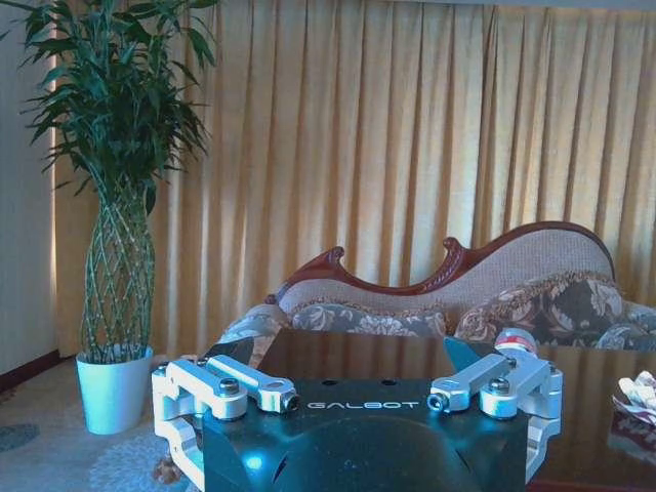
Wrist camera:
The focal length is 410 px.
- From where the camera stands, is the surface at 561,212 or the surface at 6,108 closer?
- The surface at 6,108.
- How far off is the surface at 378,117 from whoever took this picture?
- Roughly 2.47 m.
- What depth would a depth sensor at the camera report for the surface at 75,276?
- Roughly 2.56 m.
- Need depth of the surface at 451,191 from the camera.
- Roughly 2.48 m.
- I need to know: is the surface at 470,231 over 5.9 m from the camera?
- Nope.
